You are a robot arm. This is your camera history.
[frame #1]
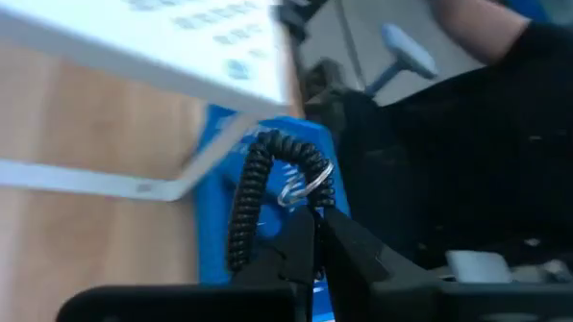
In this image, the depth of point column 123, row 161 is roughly 22.0 centimetres.
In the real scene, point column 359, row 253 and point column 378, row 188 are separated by 63.8 centimetres, point to point.
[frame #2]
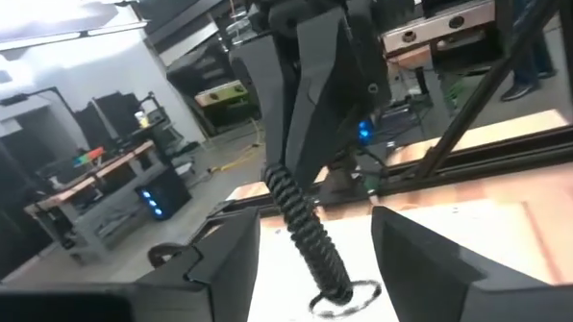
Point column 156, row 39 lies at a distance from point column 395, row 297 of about 606.2 centimetres.
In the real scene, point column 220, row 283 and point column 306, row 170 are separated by 7.7 centimetres, point to point.
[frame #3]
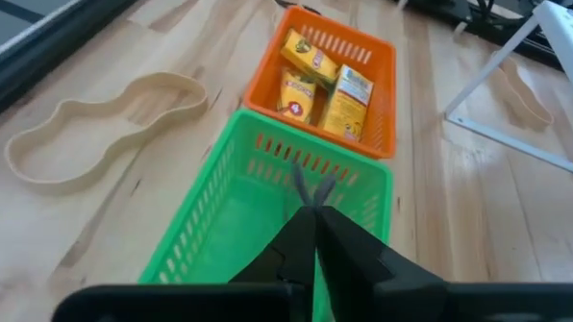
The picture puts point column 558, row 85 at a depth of 49.8 centimetres.
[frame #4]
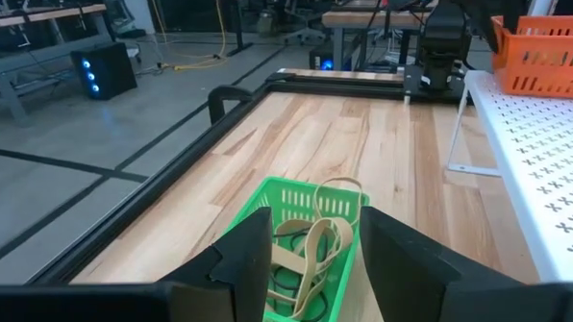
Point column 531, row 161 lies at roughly 20.2 centimetres from the camera.
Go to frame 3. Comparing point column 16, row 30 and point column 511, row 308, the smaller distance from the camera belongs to point column 511, row 308.
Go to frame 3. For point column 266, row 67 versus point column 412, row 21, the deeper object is point column 412, row 21.
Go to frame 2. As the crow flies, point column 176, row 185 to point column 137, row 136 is 87.4 centimetres.
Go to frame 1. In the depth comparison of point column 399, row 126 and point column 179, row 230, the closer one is point column 179, row 230.
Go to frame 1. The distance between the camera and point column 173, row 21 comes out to 11.5 centimetres.
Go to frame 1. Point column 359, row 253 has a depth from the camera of 7.0 centimetres.
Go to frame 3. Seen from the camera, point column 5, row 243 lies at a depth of 17.6 centimetres.
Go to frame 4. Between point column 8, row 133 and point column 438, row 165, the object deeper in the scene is point column 8, row 133.
